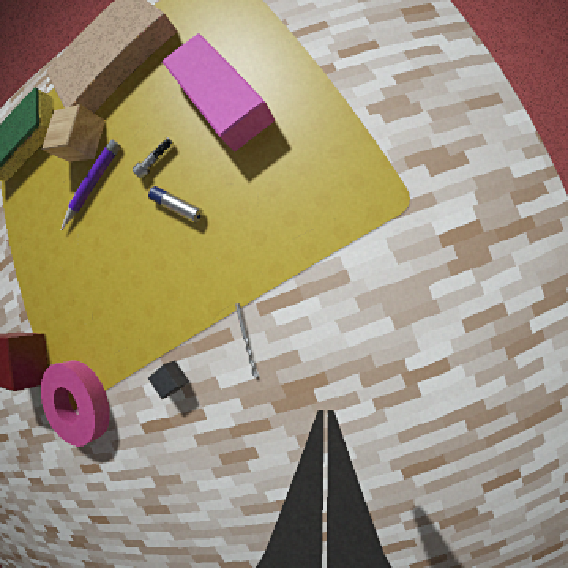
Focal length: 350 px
To be in line with the cube at (168, 379), the fingertips should slide 10cm to the left.
Aiming the tool tip at the roll of tape at (85, 396) without moving forward requires 18cm to the left and 6cm down.
To touch the bolt at (152, 160), the robot must shift its gripper 13cm to the left, 11cm up and 13cm forward.
